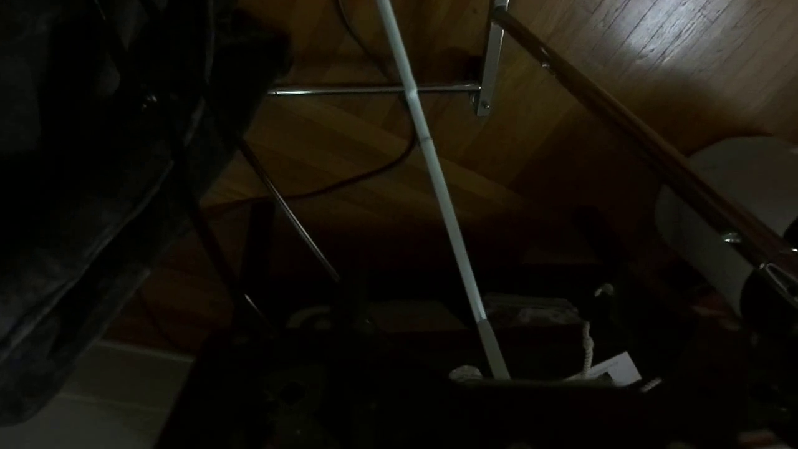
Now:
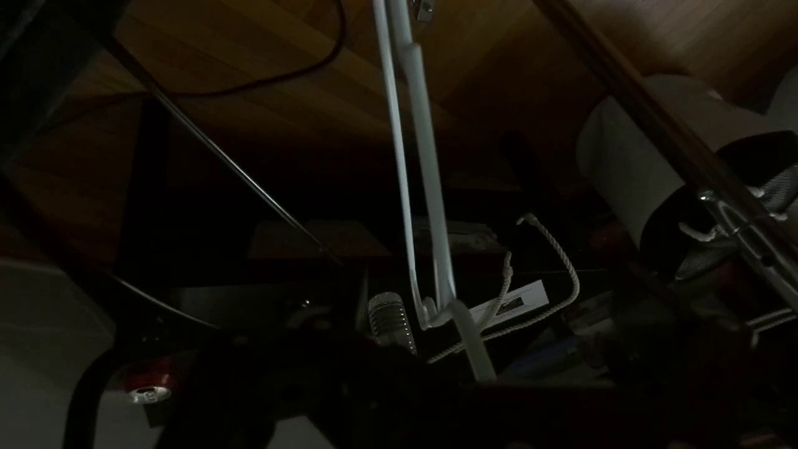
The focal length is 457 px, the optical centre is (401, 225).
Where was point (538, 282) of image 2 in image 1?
[624, 354]
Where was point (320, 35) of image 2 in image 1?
[395, 137]
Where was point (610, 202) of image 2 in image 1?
[701, 270]
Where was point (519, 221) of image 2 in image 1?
[597, 292]
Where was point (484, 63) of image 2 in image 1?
[545, 146]
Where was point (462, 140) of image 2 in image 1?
[534, 217]
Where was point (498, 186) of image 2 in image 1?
[576, 261]
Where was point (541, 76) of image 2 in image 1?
[605, 152]
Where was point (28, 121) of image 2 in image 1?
[176, 222]
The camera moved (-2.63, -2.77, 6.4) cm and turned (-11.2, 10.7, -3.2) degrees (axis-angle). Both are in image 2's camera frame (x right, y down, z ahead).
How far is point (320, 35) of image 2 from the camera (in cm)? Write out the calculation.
Same point in image 1: (395, 137)
Lens distortion: small
With the camera's turn undone = (395, 137) rotated by (11.2, -10.7, 3.2) degrees = (313, 34)
Disparity in x = 313 − 320 = -7 px, too small to triangulate
Depth ≈ 86.7 cm
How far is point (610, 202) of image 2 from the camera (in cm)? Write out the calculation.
Same point in image 1: (701, 270)
Lens distortion: small
With the camera's turn undone = (701, 270) rotated by (11.2, -10.7, 3.2) degrees = (590, 193)
Disparity in x = 590 − 610 = -20 px
Pixels from centre = 590 − 401 = 189 px
Depth = (focal length × move right − pixels from centre × move ahead) / disparity = (457 × (-2.63) − 189 × 6.4) / (-20) = (-1201.91 − 1209.6) / (-20) = -2411.51 / (-20) = 120.6 cm
